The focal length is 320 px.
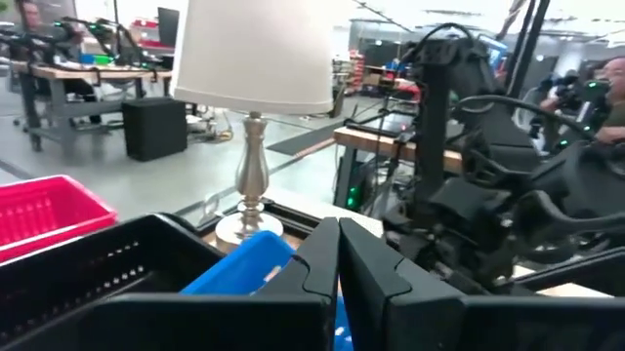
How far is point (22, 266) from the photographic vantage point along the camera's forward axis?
0.689 ft

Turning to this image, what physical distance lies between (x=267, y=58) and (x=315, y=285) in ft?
1.307

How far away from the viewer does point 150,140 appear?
3182mm

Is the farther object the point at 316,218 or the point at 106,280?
the point at 316,218

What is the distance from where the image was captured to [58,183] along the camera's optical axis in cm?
31.5

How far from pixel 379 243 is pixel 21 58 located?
13.466 feet

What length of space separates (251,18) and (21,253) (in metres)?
0.333

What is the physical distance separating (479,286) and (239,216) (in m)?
0.485

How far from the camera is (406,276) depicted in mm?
65

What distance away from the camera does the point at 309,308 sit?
0.034m

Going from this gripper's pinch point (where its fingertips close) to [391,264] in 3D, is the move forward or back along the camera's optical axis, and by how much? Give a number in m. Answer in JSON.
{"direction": "back", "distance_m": 0.040}

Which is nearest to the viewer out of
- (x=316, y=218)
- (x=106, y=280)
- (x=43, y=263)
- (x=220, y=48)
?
(x=43, y=263)

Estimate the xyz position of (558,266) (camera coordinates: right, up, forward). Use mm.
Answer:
(366, -133, 470)

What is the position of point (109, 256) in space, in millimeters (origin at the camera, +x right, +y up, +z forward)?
(-167, -64, 256)

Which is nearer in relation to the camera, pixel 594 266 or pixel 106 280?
pixel 106 280

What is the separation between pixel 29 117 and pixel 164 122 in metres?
1.297

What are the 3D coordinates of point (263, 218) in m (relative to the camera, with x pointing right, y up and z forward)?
(-0.107, -0.084, 0.657)

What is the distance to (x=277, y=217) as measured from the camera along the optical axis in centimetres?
73.4

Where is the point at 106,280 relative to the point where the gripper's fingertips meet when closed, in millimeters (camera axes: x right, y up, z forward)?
(-180, -65, 147)

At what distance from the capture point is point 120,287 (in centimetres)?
26.5

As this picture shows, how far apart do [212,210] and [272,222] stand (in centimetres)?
16.3

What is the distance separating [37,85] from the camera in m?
3.164

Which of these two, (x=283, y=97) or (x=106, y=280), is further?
(x=283, y=97)

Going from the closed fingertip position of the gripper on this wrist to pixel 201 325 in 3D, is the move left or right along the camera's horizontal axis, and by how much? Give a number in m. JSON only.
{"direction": "left", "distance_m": 0.022}

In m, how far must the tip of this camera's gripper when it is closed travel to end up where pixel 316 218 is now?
0.637

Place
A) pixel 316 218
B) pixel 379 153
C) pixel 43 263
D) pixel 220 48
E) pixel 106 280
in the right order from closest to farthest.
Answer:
pixel 43 263, pixel 106 280, pixel 220 48, pixel 316 218, pixel 379 153

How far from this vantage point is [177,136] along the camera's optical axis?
11.414 feet
